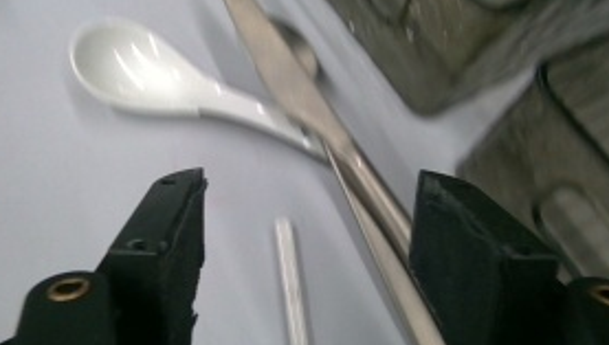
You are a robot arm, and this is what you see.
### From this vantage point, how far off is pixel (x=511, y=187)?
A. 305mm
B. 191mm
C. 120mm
B

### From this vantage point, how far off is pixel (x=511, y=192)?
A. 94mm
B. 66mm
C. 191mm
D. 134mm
C

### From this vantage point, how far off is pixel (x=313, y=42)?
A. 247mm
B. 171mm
A

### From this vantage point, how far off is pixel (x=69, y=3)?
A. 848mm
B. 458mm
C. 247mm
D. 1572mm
C

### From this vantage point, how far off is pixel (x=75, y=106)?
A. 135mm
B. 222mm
B

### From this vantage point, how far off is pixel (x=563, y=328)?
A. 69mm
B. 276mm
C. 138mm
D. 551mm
A

